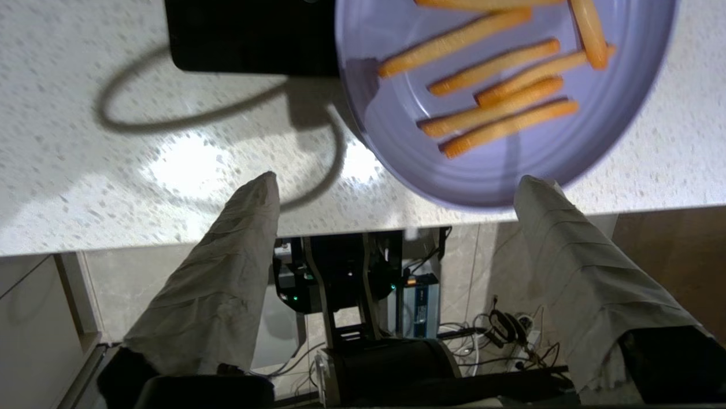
how much farther is pixel (502, 293) compared to the plate at (502, 158)
[A] 63.6 centimeters
[B] 344.3 centimeters
[C] 111.7 centimeters
[D] 196.1 centimeters
C
From the camera, how far is pixel (189, 68)?
[A] 9.2 centimeters
[B] 19.7 centimeters
[C] 42.0 centimeters
B
Depth reading at pixel (329, 121)?
[A] 14.1 centimeters
[B] 22.7 centimeters
[C] 8.7 centimeters
B
Range to pixel (444, 14)?
[A] 13.9 centimeters
[B] 21.1 centimeters
B
Next, the distance between pixel (189, 68) and the plate at (502, 158).
[A] 44.1 centimeters
[B] 29.2 centimeters
[C] 19.3 centimeters
[D] 66.5 centimeters
C
Tell me the distance from the camera to pixel (641, 85).
[A] 22.5 centimeters
[B] 40.0 centimeters
A
So how far away from us is pixel (502, 204) in this picture?
[A] 47.3 centimeters
[B] 23.3 centimeters
B
How far is pixel (428, 62) from where the picture was taken?
[A] 5.3 centimeters
[B] 10.7 centimeters
[C] 21.7 centimeters
C
